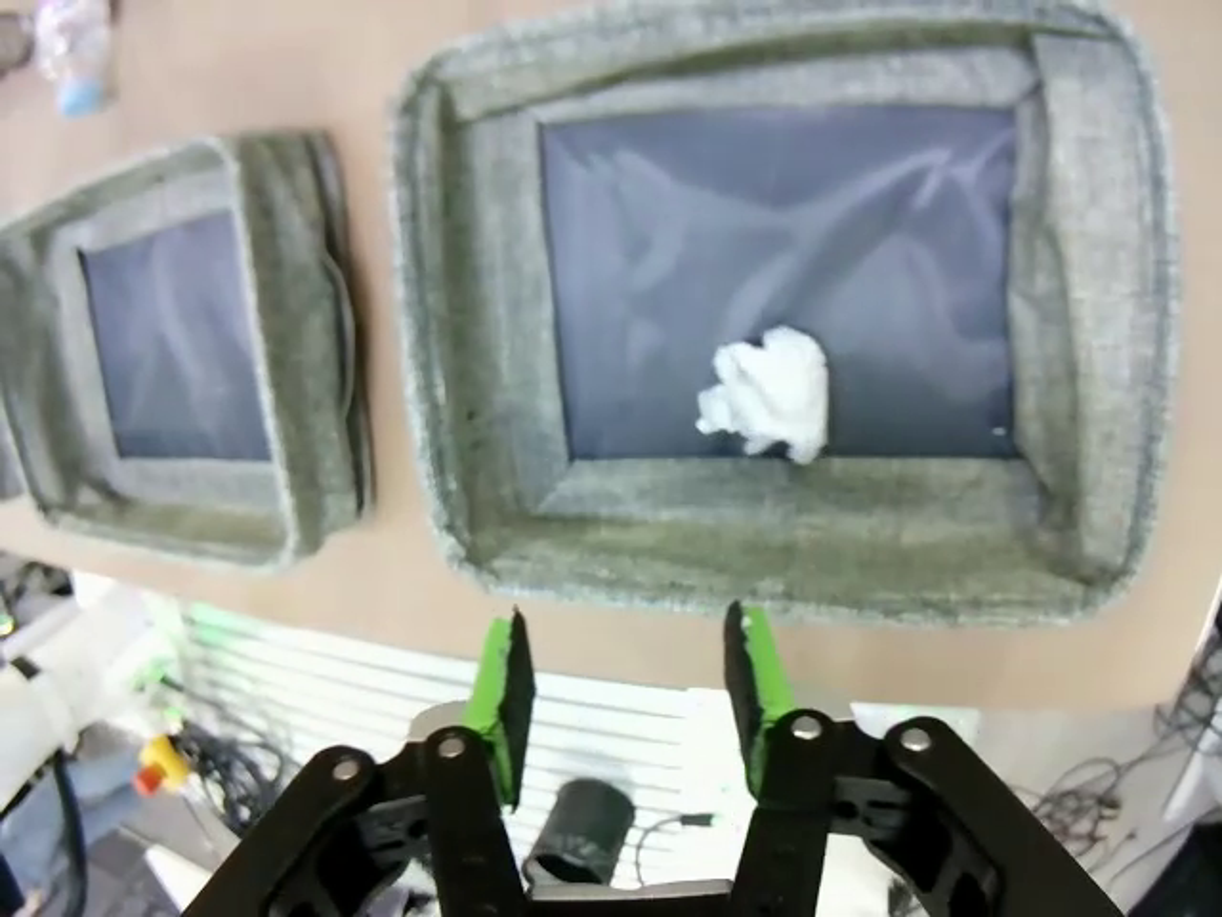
**Question:** Judging by the image, how wide do you think the crumpled white paper ball is, in cm?
**Answer:** About 5.0 cm

